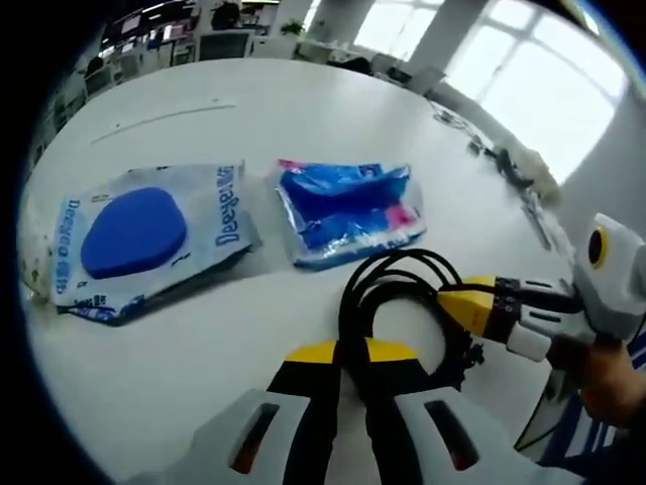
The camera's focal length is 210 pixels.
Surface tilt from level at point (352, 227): 6°
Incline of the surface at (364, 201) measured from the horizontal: 66°
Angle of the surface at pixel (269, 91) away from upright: 90°
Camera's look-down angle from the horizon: 53°
